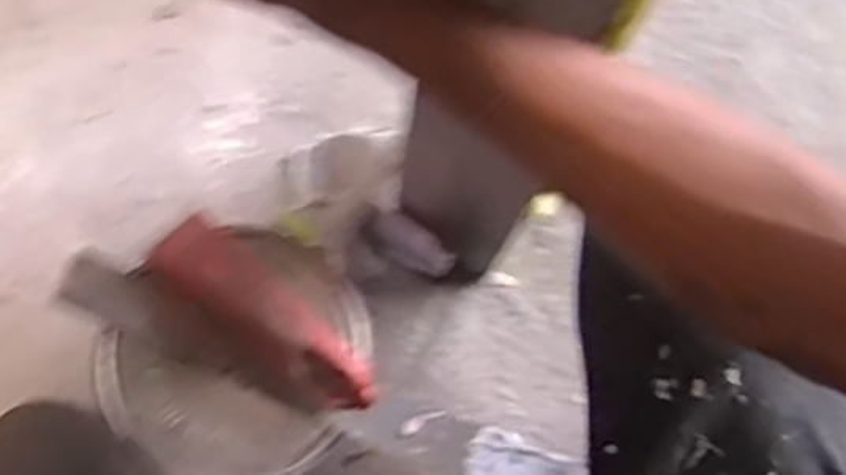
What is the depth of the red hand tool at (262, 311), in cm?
57.4
